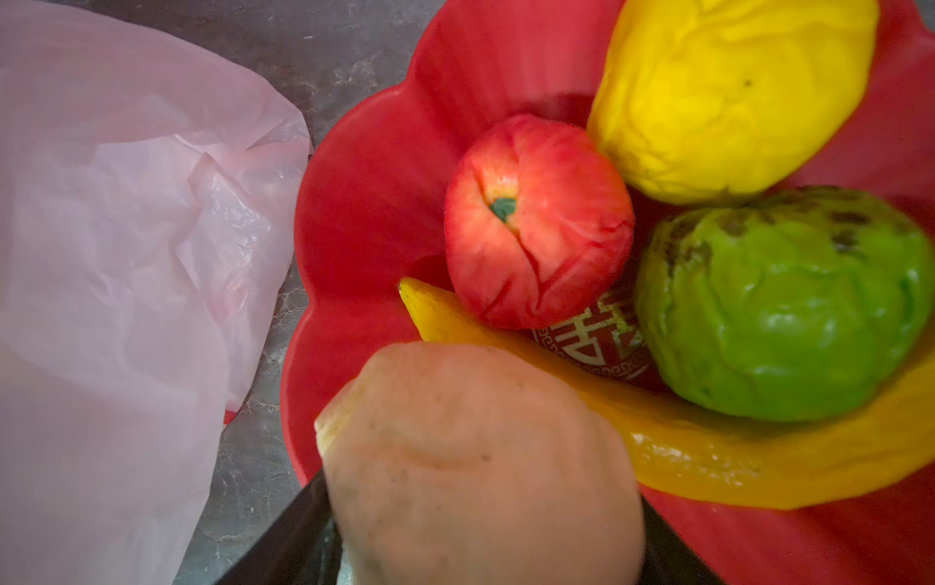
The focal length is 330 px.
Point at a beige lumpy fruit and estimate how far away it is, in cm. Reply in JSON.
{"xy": [482, 484], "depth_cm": 6.3}
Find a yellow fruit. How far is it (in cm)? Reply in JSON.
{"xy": [735, 82], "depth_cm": 8.4}
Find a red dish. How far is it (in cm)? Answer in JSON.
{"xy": [508, 57], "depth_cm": 13.8}
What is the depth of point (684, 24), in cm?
8.7
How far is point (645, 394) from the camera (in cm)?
12.3
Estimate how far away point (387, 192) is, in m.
0.146
